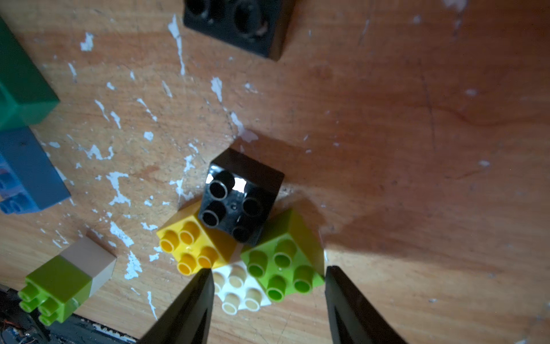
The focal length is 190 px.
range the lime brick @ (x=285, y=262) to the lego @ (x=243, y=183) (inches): 1.7
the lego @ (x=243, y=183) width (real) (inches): 1.2
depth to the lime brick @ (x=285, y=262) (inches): 3.7
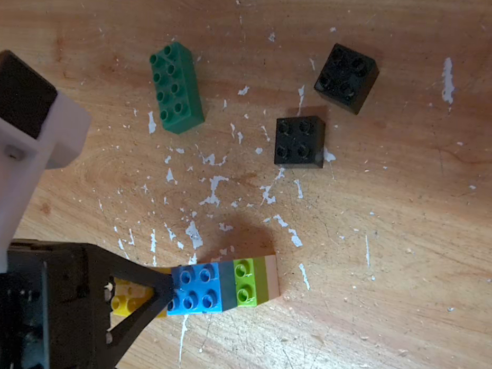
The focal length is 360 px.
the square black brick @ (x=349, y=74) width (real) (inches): 1.4
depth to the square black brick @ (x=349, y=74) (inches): 9.5
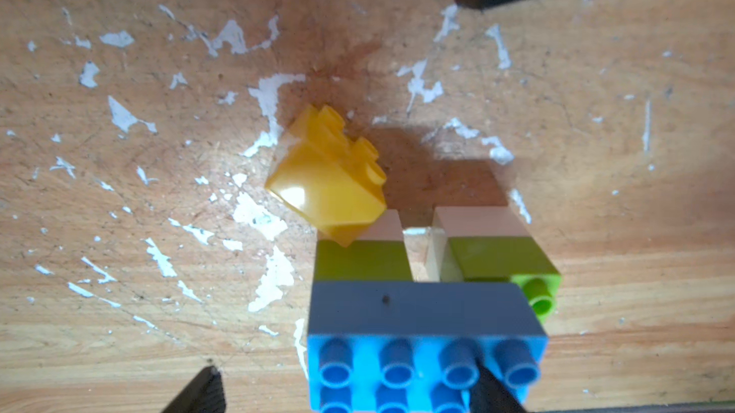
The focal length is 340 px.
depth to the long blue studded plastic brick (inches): 3.5
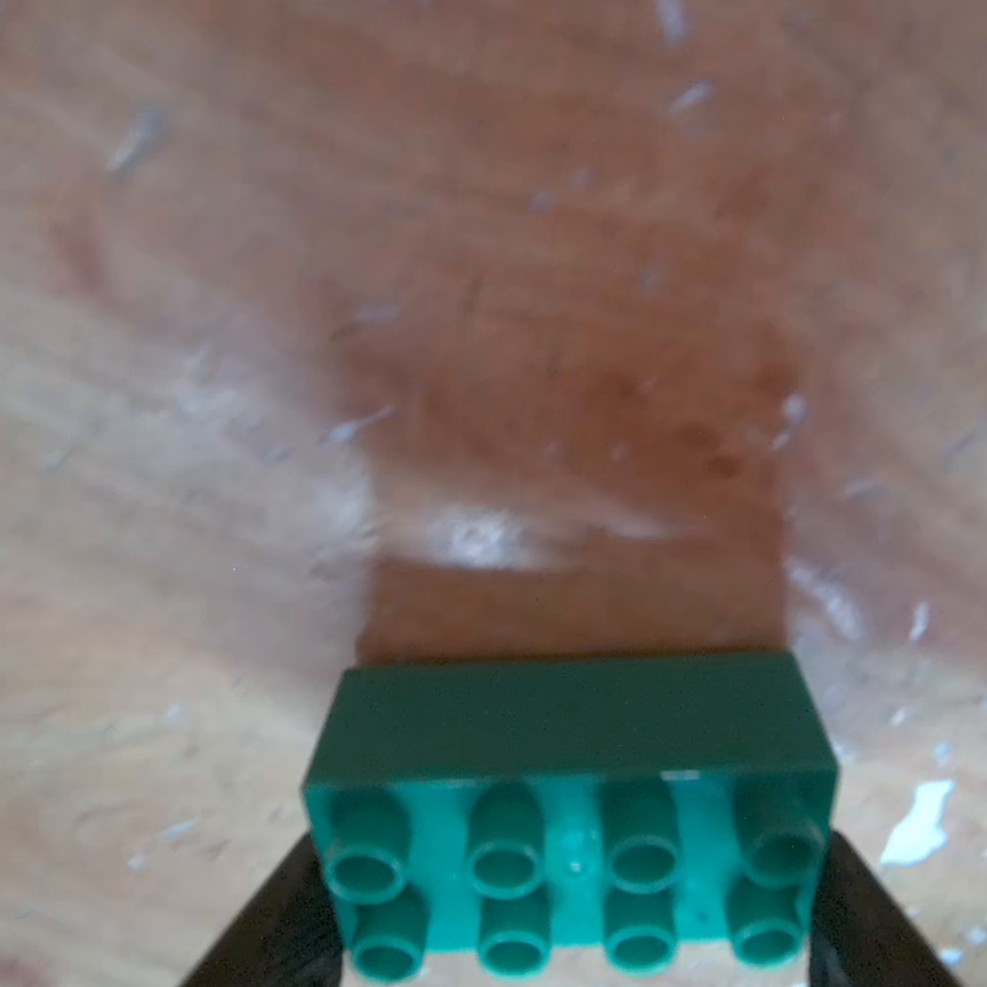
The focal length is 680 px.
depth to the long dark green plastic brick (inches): 3.1
